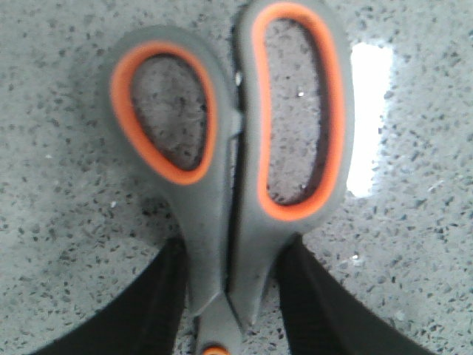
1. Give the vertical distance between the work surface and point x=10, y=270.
~0.0 inches.
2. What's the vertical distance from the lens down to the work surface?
~4.8 inches.
